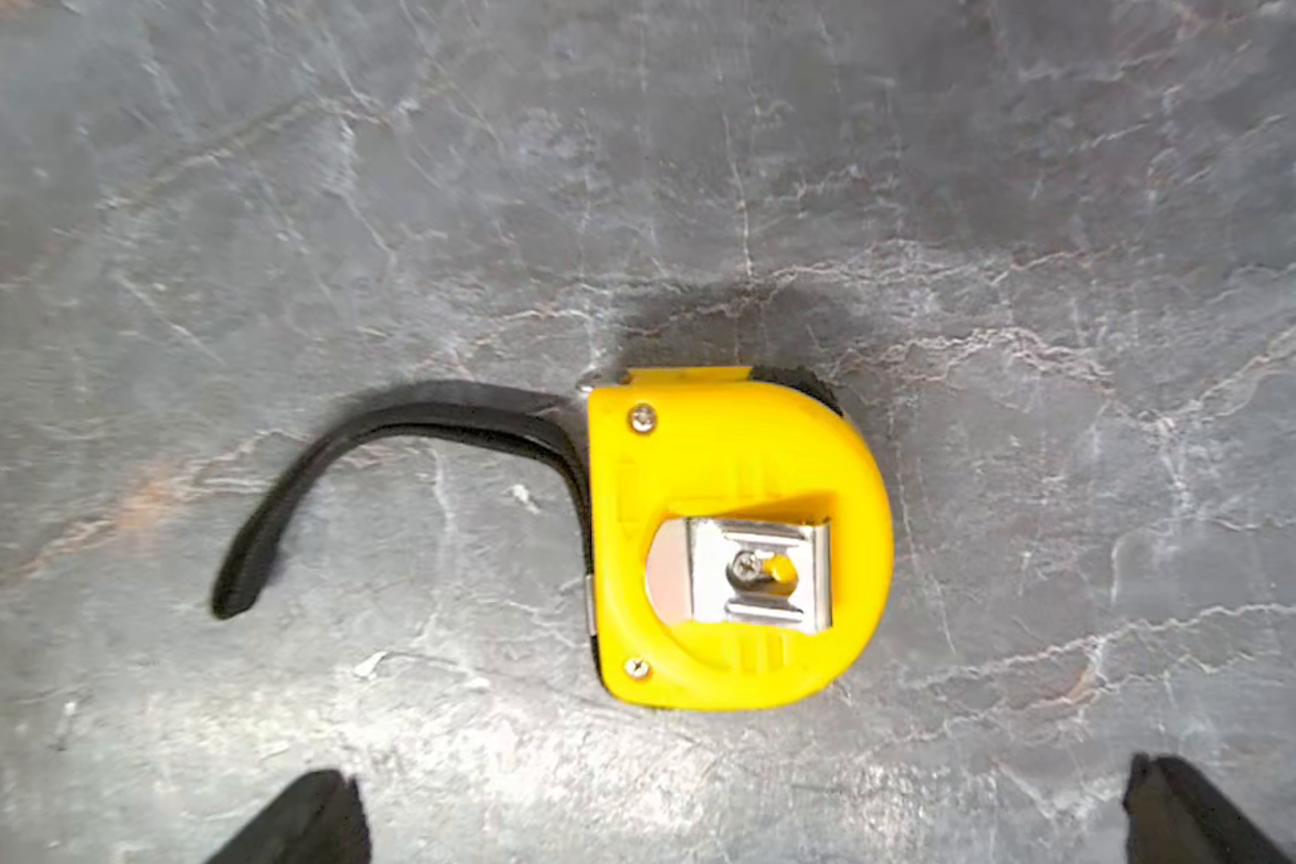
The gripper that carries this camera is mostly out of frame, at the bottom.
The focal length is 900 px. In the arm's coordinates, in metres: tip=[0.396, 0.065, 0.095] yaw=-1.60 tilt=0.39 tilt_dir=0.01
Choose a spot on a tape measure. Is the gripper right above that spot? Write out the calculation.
Tape measure: at (723, 481)
Where the gripper would land: (748, 614)
Error right in the image ≈ -0.005 m
Error up in the image ≈ 0.022 m
Image right, in the arm's axes = (cos(yaw), sin(yaw)) = (cos(-1.60), sin(-1.60)) = (-0.029, -1.000)
Image up, in the arm's axes = (-sin(yaw), cos(yaw)) = (1.000, -0.029)
Move = error right * image right + error up * image up = -0.005 * (-0.029, -1.000) + 0.022 * (1.000, -0.029) = (0.022, 0.004) m
New position = tip + move = (0.396, 0.065) + (0.022, 0.004) = (0.418, 0.069) m
Length of the move = sqrt(0.022^2 + 0.004^2) = 0.022 m
Lined up (within 0.02 m)? 0.022 >= 0.02, so no
